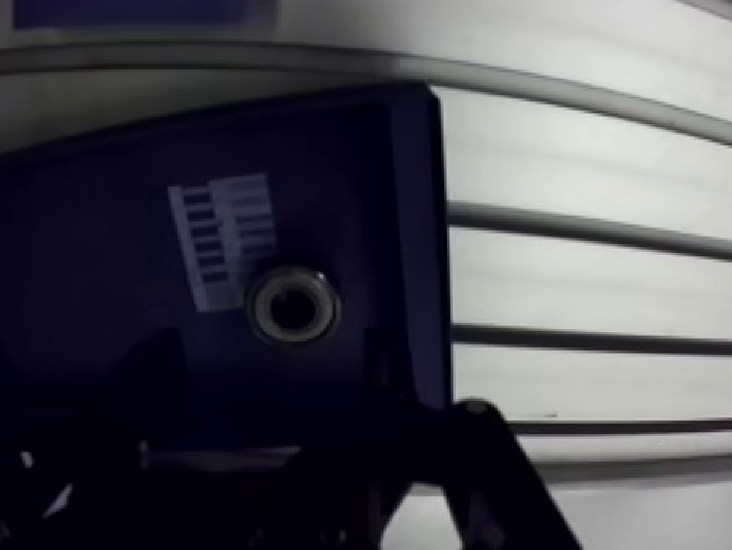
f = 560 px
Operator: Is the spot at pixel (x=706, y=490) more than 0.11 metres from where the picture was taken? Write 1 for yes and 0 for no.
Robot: 1
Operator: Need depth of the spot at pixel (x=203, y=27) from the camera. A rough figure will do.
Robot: 17 centimetres
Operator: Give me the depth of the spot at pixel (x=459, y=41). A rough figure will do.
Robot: 17 centimetres
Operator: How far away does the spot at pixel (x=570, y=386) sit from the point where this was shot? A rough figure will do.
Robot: 24 centimetres
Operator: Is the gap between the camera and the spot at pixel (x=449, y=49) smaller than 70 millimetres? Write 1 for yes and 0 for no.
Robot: 0
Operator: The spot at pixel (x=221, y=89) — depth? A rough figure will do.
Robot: 18 centimetres
